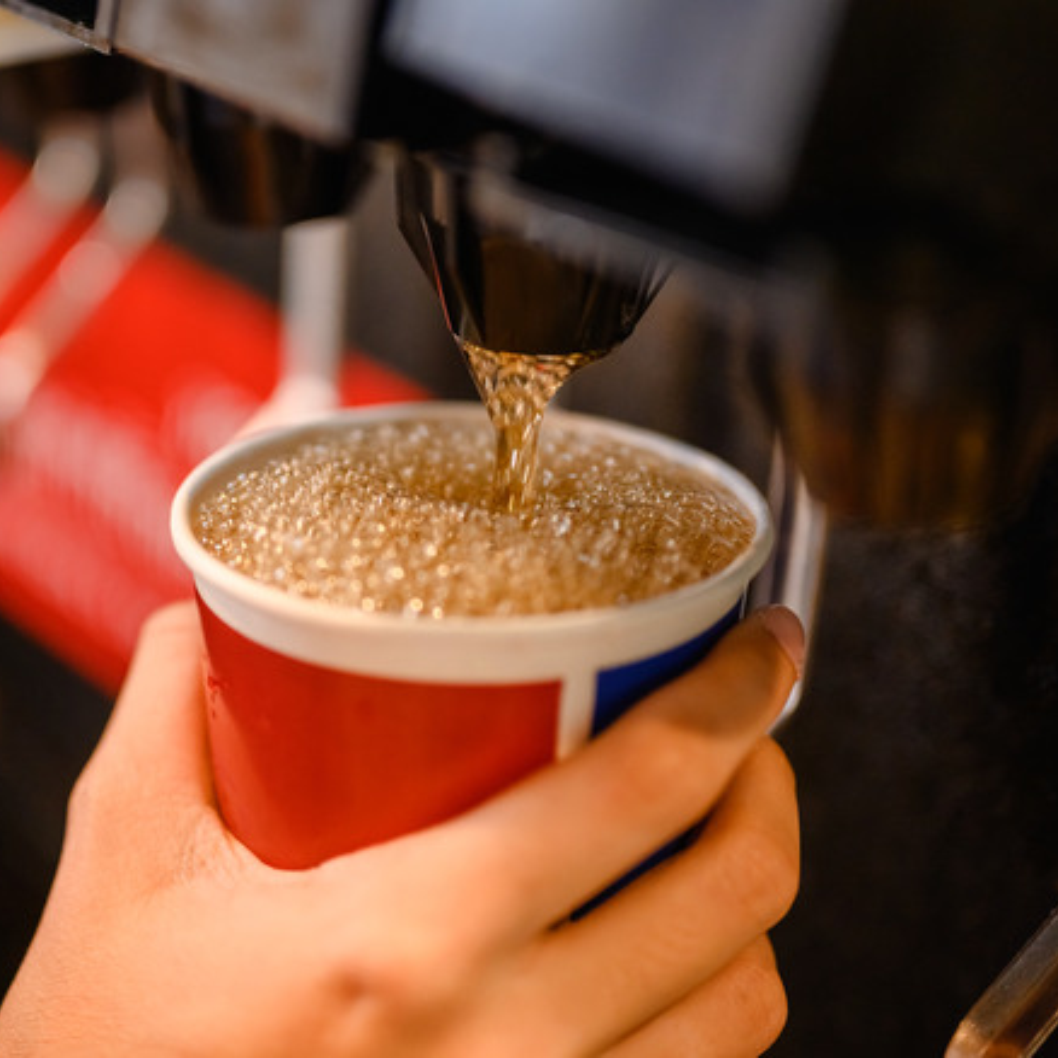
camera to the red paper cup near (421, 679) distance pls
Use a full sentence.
The z-distance from the camera to the red paper cup near (421, 679) is 40.1 cm.

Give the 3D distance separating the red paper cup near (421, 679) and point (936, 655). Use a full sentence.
Measured point to point, the red paper cup near (421, 679) and point (936, 655) are 17.4 cm apart.

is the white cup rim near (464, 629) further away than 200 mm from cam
yep

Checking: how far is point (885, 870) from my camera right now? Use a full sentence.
Measured from the camera, point (885, 870) is 56.5 cm away.

